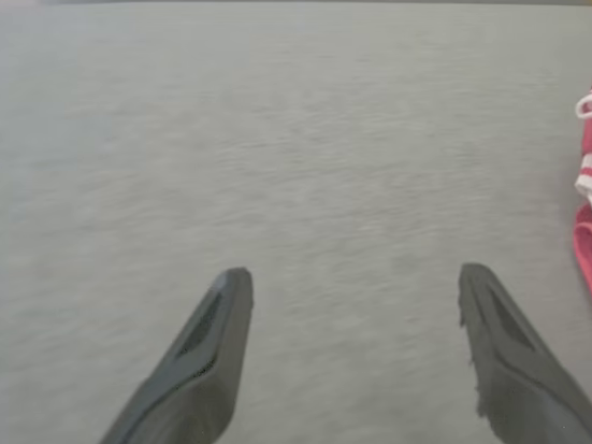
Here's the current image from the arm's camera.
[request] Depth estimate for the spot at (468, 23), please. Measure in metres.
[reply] 0.300 metres or so.
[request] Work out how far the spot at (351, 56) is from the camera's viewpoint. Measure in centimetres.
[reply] The camera is 25.7 centimetres from the spot at (351, 56).
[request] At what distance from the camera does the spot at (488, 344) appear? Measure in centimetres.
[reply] Close to 8.1 centimetres.
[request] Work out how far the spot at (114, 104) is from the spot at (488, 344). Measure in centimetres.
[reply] Somewhere around 18.3 centimetres.
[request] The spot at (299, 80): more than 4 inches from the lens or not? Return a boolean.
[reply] true
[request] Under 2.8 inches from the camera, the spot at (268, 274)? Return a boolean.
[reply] false
